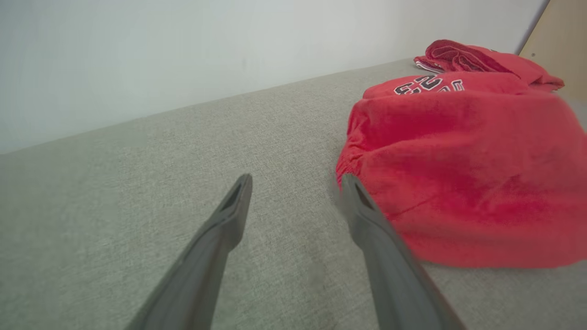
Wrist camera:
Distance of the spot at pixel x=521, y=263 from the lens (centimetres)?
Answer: 12.9 cm.
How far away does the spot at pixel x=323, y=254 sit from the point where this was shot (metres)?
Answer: 0.144 m.
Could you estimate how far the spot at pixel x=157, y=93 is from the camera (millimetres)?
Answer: 392 mm.
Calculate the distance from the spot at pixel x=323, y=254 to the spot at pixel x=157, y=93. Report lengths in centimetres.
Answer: 41.4 cm.
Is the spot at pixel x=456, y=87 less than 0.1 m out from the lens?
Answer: No.
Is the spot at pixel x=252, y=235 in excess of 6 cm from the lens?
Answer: Yes.
